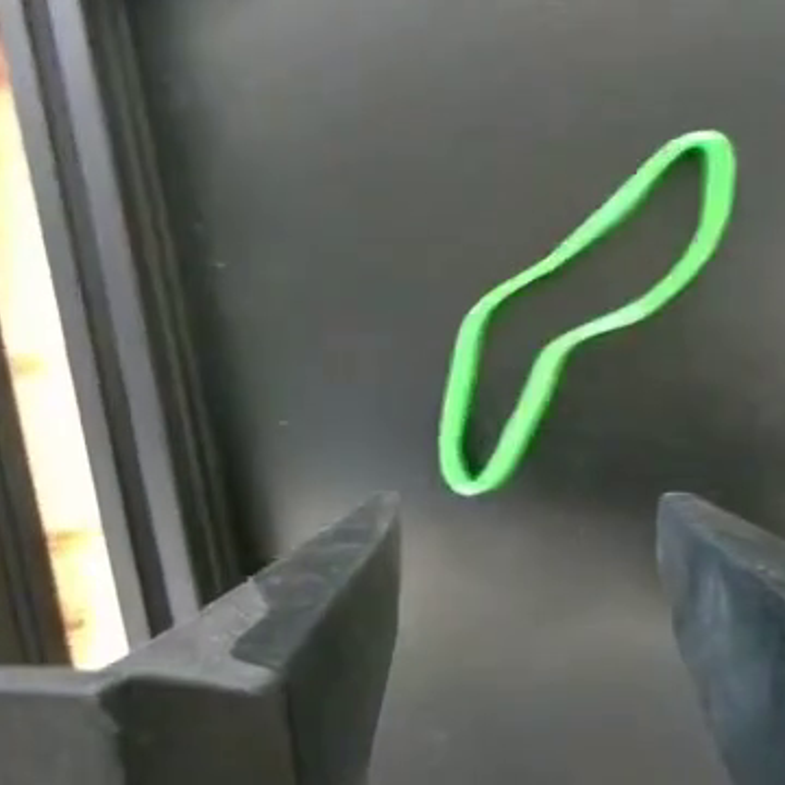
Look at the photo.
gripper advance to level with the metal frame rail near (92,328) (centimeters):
5.3
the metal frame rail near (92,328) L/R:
left
